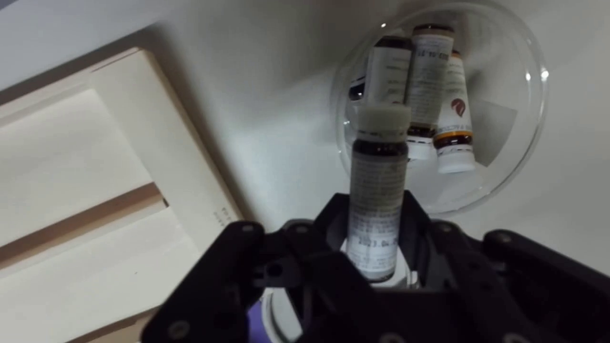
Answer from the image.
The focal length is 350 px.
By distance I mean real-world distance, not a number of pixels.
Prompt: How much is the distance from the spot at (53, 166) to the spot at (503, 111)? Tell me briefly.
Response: My estimate is 0.321 meters.

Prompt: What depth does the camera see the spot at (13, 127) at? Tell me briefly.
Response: The spot at (13, 127) sits about 0.219 meters away.

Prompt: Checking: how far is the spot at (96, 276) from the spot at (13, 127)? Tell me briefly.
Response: 0.118 meters or so.

